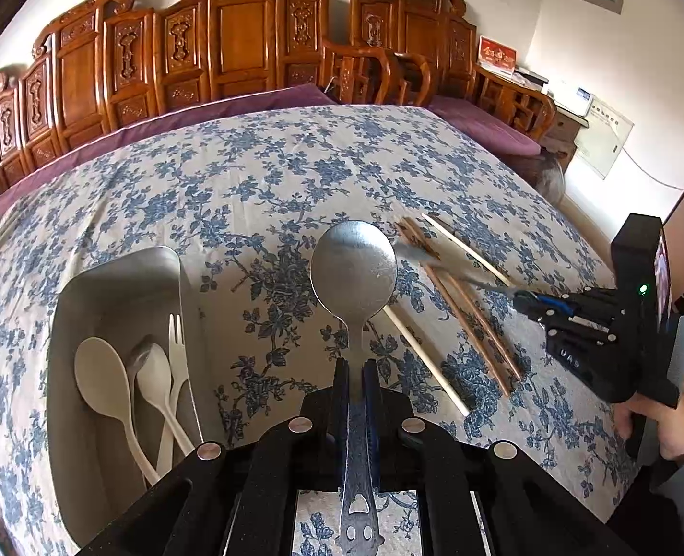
**Question:** What's the z-distance of point (x=139, y=311) from the camera?
**Answer:** 0.212 meters.

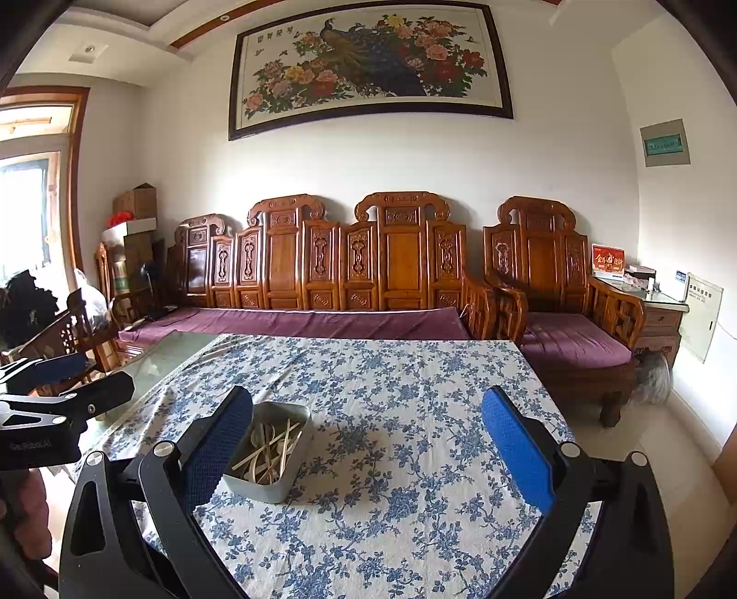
**Question:** What's the z-distance of point (x=222, y=132) from the camera?
**Answer:** 1.496 meters.

